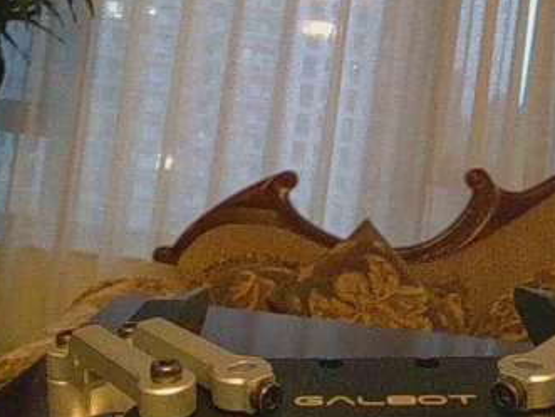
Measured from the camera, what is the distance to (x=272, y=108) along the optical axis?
8.217ft

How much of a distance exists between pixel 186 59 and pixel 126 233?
697 millimetres

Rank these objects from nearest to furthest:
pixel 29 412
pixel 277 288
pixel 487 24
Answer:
pixel 29 412 < pixel 277 288 < pixel 487 24

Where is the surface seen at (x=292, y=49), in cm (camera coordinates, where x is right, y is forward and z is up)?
(5.9, 247.9, 60.8)

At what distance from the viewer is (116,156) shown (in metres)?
2.535

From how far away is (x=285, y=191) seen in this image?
6.337 ft

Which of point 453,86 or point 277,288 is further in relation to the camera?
point 453,86

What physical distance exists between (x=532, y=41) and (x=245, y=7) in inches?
44.18

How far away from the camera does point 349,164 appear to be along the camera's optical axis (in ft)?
8.272

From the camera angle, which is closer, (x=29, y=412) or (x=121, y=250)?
(x=29, y=412)

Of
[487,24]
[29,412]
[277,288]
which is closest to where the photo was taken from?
[29,412]

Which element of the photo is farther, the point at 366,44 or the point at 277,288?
the point at 366,44

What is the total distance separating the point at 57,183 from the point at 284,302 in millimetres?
1325

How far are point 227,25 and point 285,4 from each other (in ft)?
0.780

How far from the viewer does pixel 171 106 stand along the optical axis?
98.85 inches

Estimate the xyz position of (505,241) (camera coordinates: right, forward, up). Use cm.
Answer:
(65.8, 187.1, -9.6)

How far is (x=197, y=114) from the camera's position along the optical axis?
2512 mm

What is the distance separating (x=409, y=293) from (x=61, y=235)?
1502mm

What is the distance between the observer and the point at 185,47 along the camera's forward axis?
97.94 inches

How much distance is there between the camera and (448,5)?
2444 millimetres

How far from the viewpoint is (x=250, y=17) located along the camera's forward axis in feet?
8.101

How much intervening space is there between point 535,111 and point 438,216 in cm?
56.7

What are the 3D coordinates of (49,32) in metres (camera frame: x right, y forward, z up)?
(-0.852, 2.494, 0.663)
